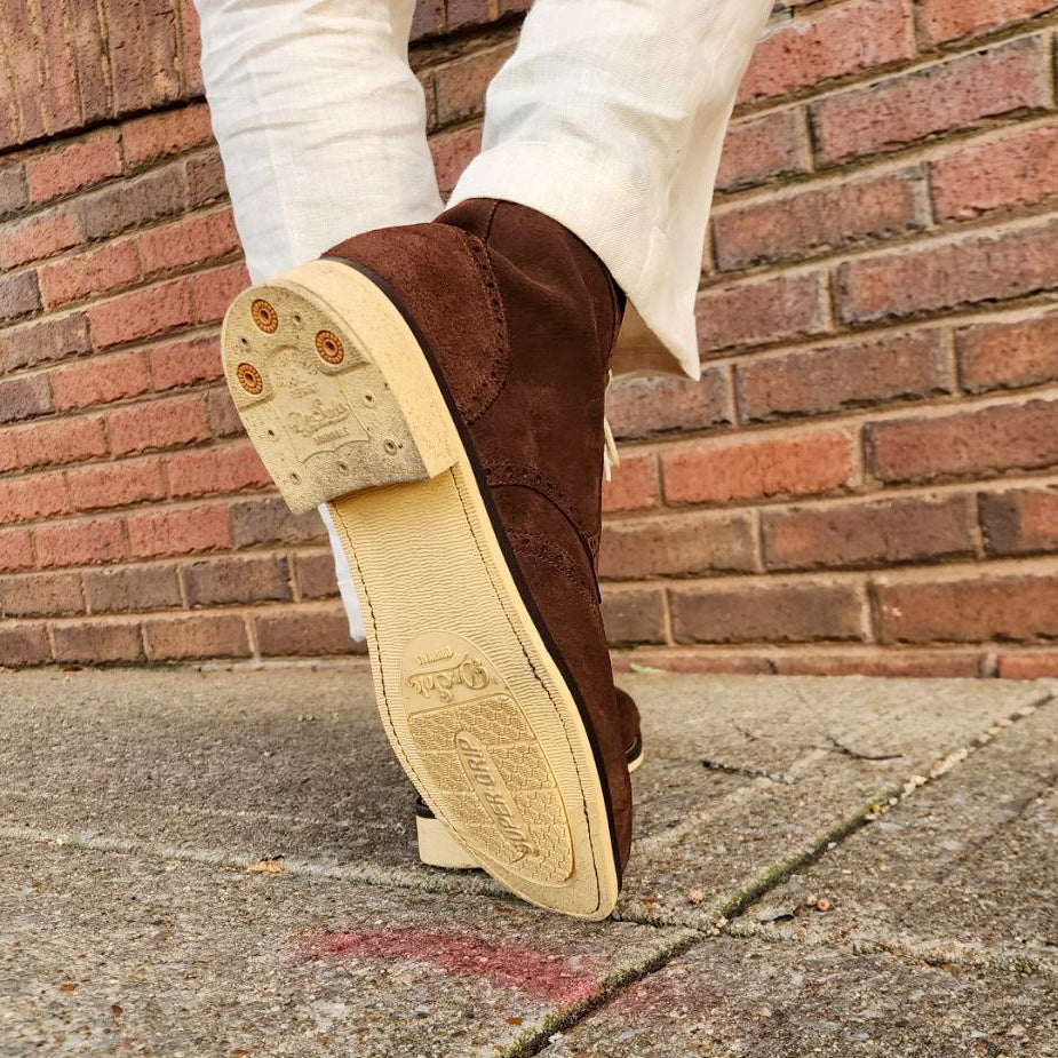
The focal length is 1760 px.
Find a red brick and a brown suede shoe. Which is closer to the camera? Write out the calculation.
Red brick: at (932, 102), depth ≈ 128.4 cm
Brown suede shoe: at (463, 514), depth ≈ 77.6 cm
Comparison: 77.6 < 128.4
Answer: brown suede shoe
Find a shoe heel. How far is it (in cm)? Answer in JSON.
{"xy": [333, 387], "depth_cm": 75.7}
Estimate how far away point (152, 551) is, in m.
1.773
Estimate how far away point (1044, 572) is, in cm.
127.4
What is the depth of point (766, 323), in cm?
138.0
